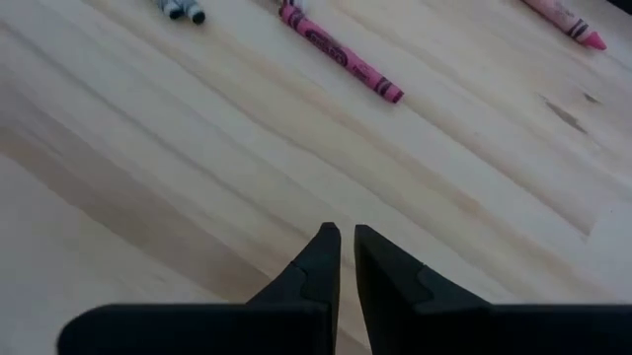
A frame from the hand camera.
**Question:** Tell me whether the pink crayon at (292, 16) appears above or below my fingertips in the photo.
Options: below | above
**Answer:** above

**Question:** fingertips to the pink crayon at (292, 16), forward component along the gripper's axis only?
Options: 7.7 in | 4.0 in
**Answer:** 4.0 in

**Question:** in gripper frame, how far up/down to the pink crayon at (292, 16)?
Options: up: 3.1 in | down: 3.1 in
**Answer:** up: 3.1 in

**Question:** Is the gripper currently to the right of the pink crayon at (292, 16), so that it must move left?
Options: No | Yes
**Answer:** Yes

